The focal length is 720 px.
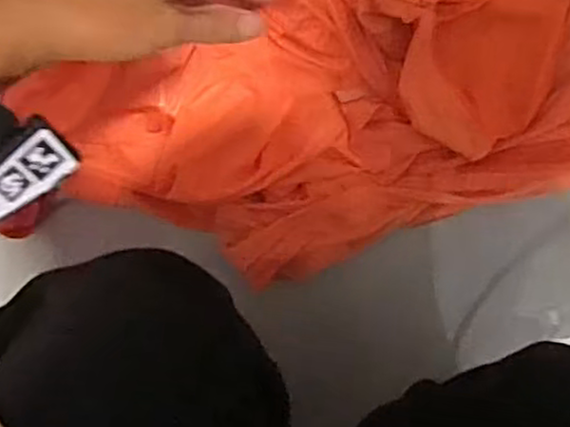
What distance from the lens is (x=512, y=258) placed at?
1.783 feet

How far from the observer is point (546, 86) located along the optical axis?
19.16 inches

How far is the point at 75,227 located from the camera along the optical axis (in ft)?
2.079

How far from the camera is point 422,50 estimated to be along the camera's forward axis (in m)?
0.480

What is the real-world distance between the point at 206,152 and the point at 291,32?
0.106 metres

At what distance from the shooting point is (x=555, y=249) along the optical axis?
532mm

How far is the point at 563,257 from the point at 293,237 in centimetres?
20.1

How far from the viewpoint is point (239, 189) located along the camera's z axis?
0.524m

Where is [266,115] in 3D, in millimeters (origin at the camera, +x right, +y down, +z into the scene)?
(-13, -72, 521)

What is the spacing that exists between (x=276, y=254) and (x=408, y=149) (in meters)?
0.126

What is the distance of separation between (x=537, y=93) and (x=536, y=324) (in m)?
0.179

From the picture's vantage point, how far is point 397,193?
527mm

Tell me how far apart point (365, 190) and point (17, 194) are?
0.273 m

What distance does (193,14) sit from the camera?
350 millimetres

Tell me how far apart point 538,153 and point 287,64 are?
18.8 cm

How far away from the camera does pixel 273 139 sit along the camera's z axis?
524 millimetres

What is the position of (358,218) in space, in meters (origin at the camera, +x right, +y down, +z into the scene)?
(0.055, 0.003, 0.536)

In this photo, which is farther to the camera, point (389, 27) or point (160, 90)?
point (160, 90)

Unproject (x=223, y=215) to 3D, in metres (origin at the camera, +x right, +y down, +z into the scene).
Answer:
(-0.047, 0.001, 0.551)
